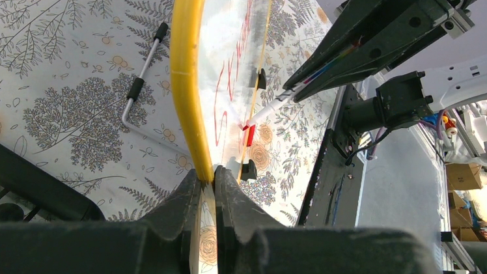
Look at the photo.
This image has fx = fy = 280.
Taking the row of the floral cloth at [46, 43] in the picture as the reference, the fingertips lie below it.
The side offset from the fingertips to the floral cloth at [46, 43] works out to 15.9 cm to the left.
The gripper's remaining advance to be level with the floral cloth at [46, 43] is 15.9 cm.
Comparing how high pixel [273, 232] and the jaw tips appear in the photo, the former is lower.
